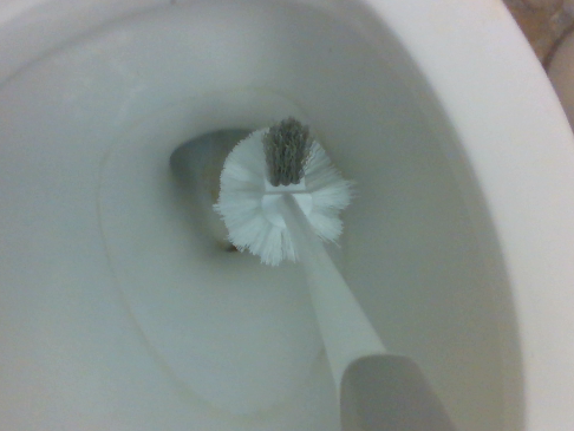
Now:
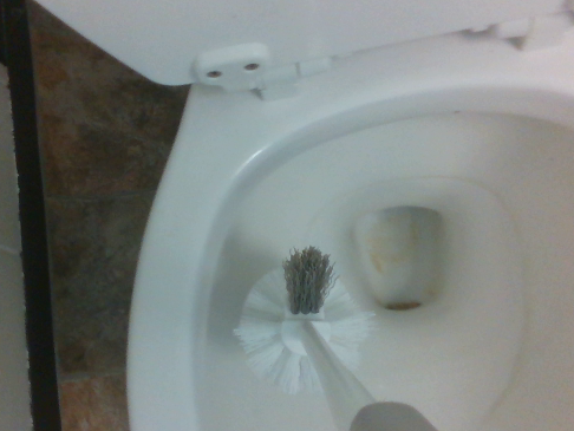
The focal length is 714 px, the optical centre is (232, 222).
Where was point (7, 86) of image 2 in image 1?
out of view
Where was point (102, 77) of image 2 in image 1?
out of view
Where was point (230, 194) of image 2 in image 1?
out of view
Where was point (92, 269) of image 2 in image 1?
out of view
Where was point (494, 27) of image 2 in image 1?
out of view
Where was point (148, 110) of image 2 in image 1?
out of view
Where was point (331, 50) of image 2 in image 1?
out of view
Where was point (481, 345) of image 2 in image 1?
[298, 273]
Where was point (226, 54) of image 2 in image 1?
out of view
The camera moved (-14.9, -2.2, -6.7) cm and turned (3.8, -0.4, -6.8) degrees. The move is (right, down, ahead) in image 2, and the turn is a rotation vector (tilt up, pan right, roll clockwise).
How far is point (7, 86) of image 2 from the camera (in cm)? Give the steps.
Same point in image 1: out of view, so can't triangulate
Depth ≈ 77.4 cm
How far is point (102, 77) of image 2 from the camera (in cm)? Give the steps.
Same point in image 1: out of view, so can't triangulate
Depth ≈ 85.4 cm
